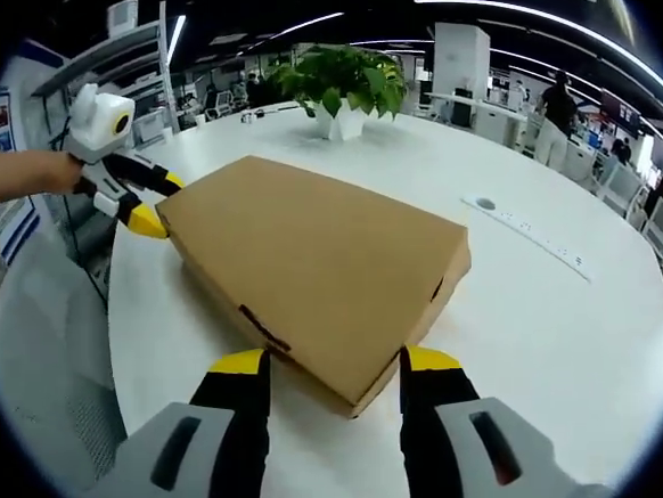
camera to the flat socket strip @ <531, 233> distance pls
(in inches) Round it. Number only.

12

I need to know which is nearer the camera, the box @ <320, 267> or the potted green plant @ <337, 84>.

box

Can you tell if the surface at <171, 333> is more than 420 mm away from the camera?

no

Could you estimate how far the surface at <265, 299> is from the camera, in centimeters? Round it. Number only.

13

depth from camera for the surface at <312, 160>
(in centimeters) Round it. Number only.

53

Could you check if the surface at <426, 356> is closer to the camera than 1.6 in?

no

